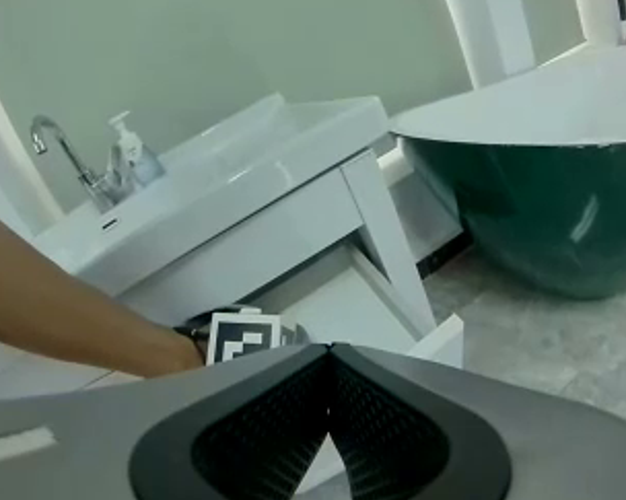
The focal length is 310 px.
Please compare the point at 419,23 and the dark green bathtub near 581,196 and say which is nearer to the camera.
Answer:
The dark green bathtub near 581,196
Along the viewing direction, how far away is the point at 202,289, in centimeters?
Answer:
38.1 cm
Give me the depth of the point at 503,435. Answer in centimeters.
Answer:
5.5 cm
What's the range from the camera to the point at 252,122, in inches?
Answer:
29.4 in
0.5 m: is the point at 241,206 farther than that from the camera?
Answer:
No
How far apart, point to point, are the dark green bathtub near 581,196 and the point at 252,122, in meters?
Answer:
0.725 m
